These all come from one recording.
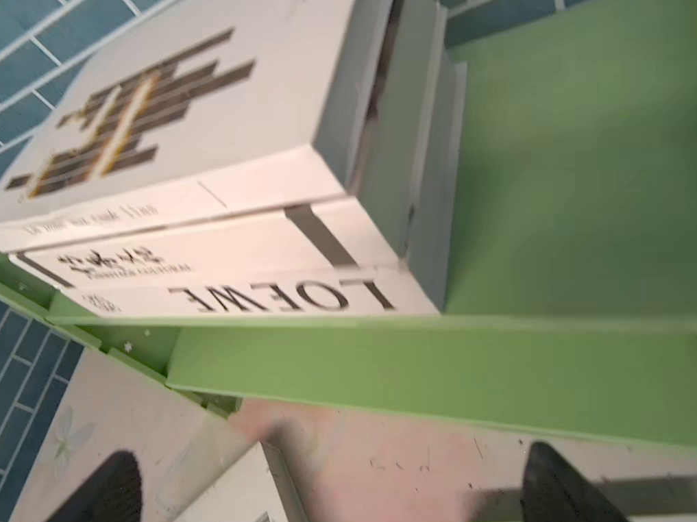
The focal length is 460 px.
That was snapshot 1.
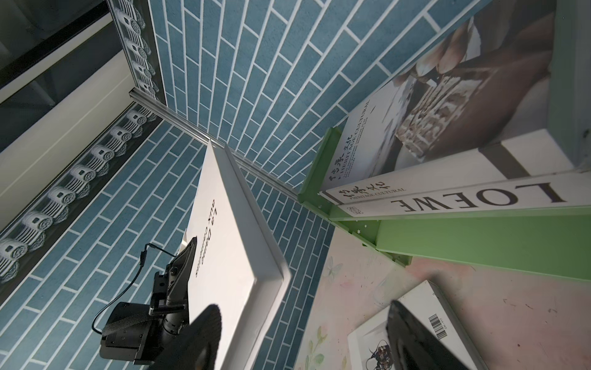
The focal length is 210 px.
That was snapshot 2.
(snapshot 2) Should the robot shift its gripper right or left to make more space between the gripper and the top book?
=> left
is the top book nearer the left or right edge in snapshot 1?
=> left
